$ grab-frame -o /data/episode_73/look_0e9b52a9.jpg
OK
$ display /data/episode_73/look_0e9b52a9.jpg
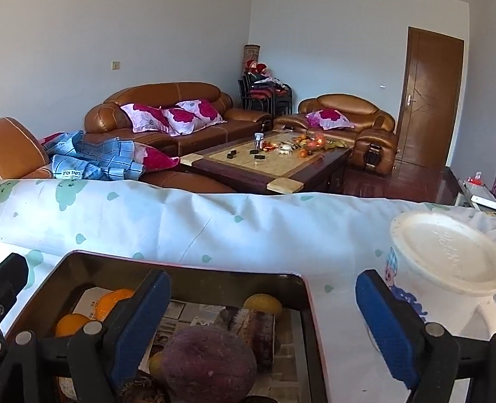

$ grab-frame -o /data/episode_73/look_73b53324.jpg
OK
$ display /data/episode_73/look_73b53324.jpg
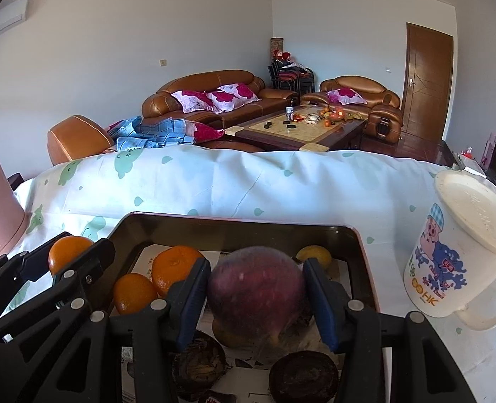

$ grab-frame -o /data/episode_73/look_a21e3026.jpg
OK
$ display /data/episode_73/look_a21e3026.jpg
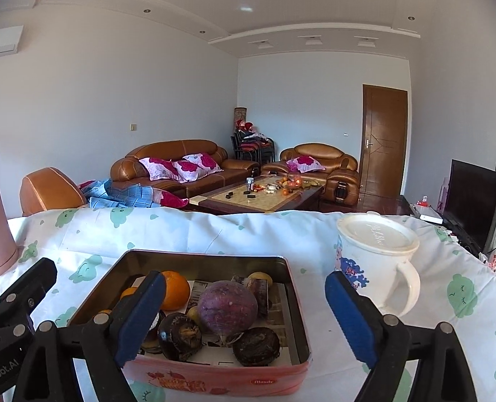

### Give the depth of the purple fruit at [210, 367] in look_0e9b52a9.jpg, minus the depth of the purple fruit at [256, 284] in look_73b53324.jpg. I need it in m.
0.027

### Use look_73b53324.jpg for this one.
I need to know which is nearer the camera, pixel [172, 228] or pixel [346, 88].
pixel [172, 228]

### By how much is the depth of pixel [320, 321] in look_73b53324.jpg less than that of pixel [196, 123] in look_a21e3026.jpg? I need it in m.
3.501

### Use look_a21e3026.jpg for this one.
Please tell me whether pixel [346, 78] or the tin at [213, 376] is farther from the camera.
pixel [346, 78]

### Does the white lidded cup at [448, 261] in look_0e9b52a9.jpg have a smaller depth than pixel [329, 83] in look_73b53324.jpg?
Yep.

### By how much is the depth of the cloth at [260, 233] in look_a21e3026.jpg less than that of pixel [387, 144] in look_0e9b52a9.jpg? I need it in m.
2.438

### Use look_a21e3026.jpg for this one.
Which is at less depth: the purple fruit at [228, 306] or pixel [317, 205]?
purple fruit at [228, 306]

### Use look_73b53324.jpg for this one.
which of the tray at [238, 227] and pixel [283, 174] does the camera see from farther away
pixel [283, 174]

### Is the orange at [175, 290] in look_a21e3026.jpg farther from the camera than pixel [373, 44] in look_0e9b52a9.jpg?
Nope.

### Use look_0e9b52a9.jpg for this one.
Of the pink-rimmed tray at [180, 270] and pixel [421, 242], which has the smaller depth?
pixel [421, 242]

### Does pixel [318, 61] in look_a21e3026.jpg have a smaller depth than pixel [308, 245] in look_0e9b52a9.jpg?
Nope.

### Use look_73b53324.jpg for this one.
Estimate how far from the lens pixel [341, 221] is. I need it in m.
0.194

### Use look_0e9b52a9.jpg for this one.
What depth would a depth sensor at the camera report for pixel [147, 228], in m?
0.251

